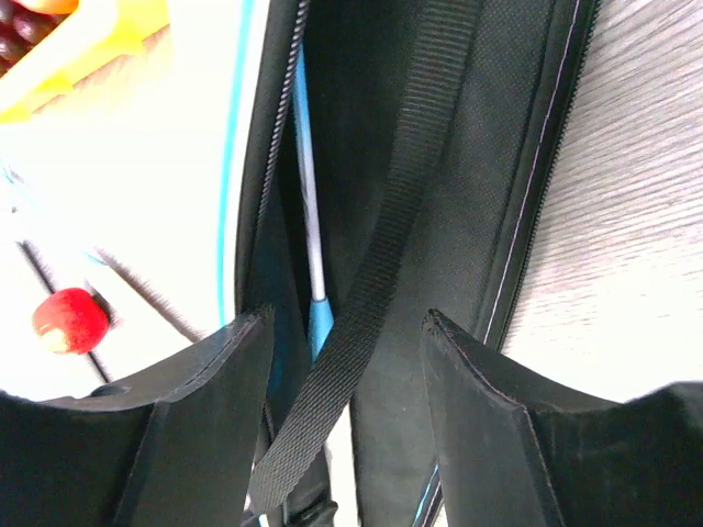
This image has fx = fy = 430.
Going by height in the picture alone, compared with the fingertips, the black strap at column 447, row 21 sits higher.
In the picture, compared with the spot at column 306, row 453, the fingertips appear higher.
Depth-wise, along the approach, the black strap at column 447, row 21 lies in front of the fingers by 6.0 centimeters.
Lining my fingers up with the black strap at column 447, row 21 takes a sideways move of 3.2 centimeters to the right.
